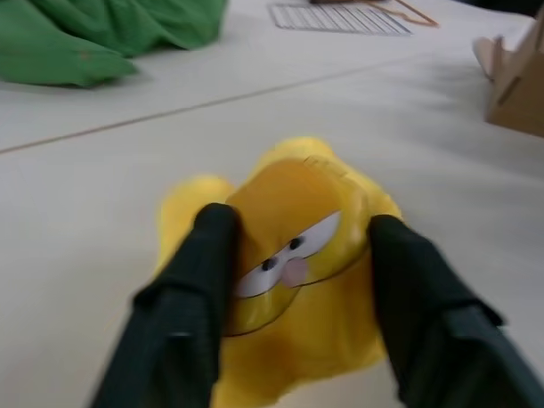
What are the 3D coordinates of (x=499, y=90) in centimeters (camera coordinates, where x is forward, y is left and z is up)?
(33.6, -22.0, 11.0)

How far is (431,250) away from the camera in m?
0.07

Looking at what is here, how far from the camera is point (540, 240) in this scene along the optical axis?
0.21 meters

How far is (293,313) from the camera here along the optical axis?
0.293ft

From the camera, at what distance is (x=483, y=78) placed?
0.41 meters

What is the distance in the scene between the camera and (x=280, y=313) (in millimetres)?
90

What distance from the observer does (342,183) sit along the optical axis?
0.10 meters

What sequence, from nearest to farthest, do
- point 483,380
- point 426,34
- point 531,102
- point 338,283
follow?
point 483,380, point 338,283, point 531,102, point 426,34

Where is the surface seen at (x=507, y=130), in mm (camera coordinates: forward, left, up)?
(319, -216, 68)

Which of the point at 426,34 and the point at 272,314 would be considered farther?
the point at 426,34

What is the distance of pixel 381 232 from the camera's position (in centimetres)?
8.6

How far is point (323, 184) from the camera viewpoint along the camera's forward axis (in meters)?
0.10

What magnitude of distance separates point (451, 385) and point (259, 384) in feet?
0.15

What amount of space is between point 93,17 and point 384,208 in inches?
14.21

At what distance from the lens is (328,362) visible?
88 mm

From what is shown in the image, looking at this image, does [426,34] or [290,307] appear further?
[426,34]

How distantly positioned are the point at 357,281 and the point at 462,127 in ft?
0.93

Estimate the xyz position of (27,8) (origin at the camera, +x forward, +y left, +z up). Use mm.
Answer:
(303, 211, 169)

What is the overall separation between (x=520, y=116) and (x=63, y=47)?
1.332 feet

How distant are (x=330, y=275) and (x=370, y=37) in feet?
1.64

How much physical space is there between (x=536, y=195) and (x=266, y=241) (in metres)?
0.24

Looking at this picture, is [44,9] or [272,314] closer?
[272,314]

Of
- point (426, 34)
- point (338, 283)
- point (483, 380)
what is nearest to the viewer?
point (483, 380)
